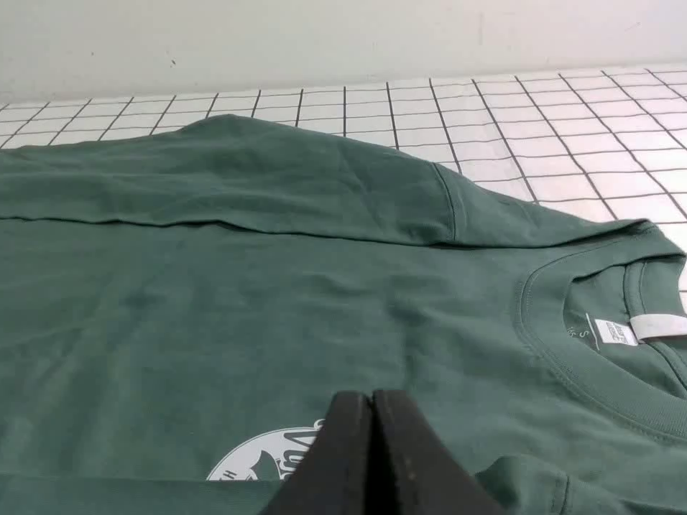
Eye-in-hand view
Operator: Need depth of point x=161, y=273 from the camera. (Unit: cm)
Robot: 43.3cm
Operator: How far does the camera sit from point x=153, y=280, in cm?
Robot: 42.6cm
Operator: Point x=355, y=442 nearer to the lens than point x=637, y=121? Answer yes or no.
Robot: yes
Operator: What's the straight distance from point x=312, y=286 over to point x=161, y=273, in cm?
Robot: 10.4cm
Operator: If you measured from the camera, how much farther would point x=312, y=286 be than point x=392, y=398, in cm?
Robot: 30.2cm
